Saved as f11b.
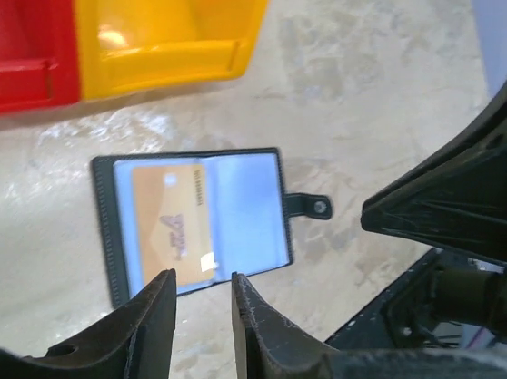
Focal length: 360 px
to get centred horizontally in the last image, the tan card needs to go right.
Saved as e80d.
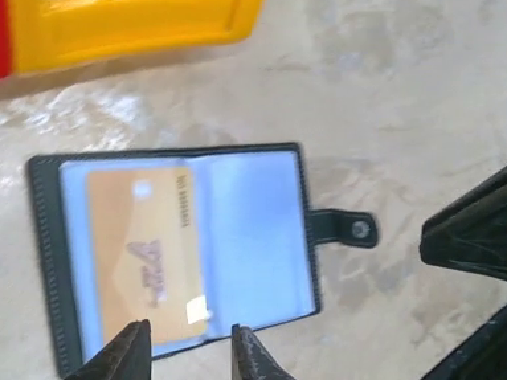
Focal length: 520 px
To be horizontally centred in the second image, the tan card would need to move right.
